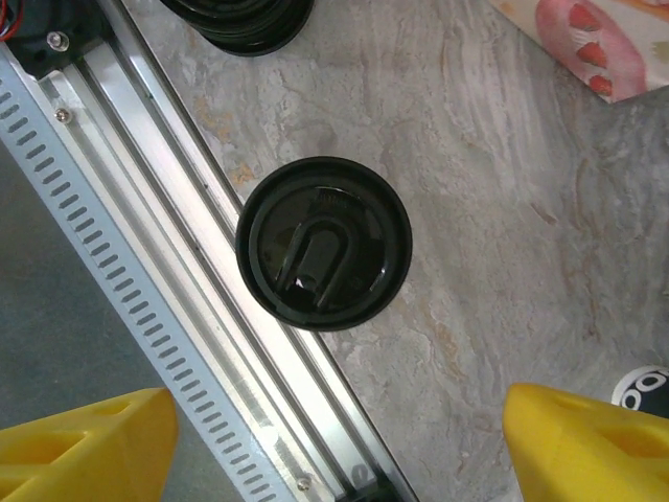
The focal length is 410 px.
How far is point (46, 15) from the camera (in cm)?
28.3
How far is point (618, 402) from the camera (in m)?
0.321
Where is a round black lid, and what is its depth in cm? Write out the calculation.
Location: (324, 230)
Edges: (236, 243), (411, 243)
Size in pixels = 411 - 236 = 175 px
Real size ≈ 8.6 cm
Distance from the camera = focal length * real size / size in pixels = 410 * 8.6 / 175 = 20.1 cm
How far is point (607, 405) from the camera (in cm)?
7.8
